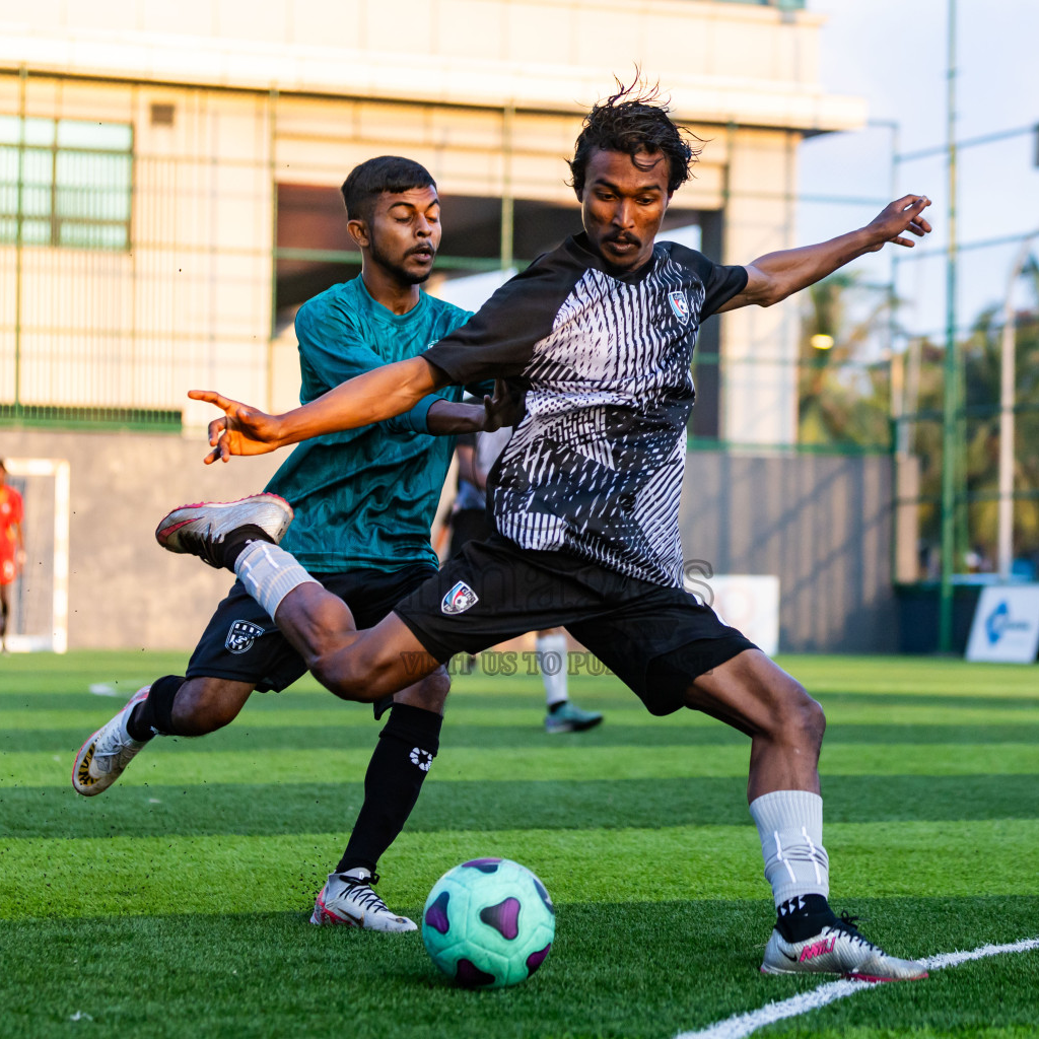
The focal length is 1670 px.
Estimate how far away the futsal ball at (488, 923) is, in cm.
372.5
